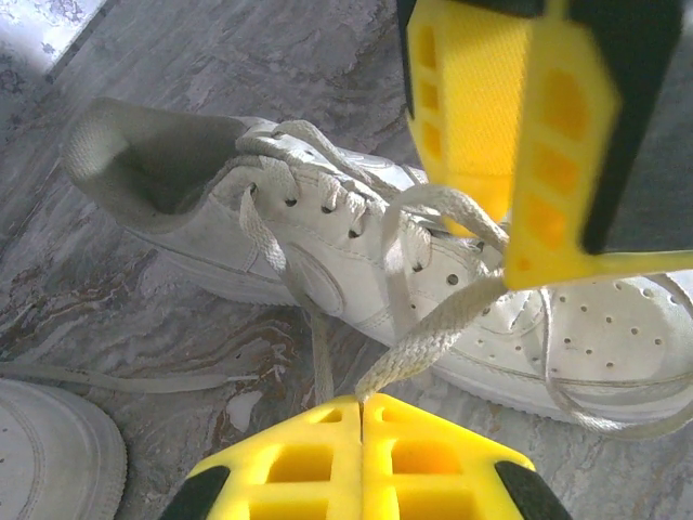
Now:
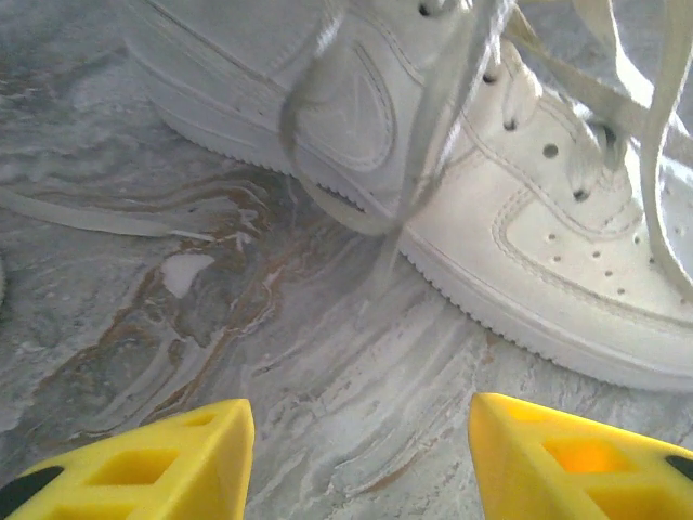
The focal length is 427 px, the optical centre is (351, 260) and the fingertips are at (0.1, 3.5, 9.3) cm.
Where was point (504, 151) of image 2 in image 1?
[420, 286]
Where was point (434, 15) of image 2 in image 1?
[334, 210]
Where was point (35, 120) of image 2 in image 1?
[120, 314]
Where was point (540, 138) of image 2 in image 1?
[442, 271]
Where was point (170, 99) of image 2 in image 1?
[199, 280]
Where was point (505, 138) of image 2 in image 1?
[416, 277]
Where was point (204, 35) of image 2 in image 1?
[198, 255]
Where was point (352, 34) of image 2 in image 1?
[284, 239]
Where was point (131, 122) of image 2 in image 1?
[182, 295]
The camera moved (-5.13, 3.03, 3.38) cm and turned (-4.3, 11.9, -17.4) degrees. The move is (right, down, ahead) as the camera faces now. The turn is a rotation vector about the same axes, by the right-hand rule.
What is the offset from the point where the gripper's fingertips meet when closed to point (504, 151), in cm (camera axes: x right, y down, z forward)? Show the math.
Match in image 1: (420, 286)
Lens distortion: small
Without the rotation = (420, 286) rotated by (4.3, -11.9, 17.4) degrees = (326, 260)
Disparity in x = 326 - 504 = -178 px
Pixels from centre = 326 - 351 = -25 px
Depth = (focal length * move right - pixels from centre * move ahead) / disparity = (427 * (-5.13) - (-25) * 3.38) / (-178) = (-2190.51 - (-84.5)) / (-178) = -2106.01 / (-178) = 11.8 cm
Right of the camera = (x - centre x) * depth / focal length = (504 - 351) * 11.8 / 427 = 4.2 cm
Down from the camera = (y - centre y) * depth / focal length = (151 - 260) * 11.8 / 427 = -3.0 cm
Offset = (right, down, depth) - fingertips = (4.2, -3.0, 11.8) - (0.1, 3.5, 9.3) = (4.1, -6.5, 2.5) cm
Between the fingers? no
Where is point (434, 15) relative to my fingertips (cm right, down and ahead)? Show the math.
Match in image 1: (334, 210)
Lens distortion: small
Without the rotation = (334, 210) rotated by (4.3, -11.9, 17.4) degrees = (265, 159)
Disparity in x = 265 - 434 = -169 px
Pixels from centre = 265 - 351 = -86 px
Depth = (focal length * move right - pixels from centre * move ahead) / disparity = (427 * (-5.13) - (-86) * 3.38) / (-169) = (-2190.51 - (-290.68)) / (-169) = -1899.83 / (-169) = 11.2 cm
Right of the camera = (x - centre x) * depth / focal length = (434 - 351) * 11.2 / 427 = 2.2 cm
Down from the camera = (y - centre y) * depth / focal length = (15 - 260) * 11.2 / 427 = -6.4 cm
Offset = (right, down, depth) - fingertips = (2.2, -6.4, 11.2) - (0.1, 3.5, 9.3) = (2.1, -9.9, 1.9) cm
Between the fingers? no
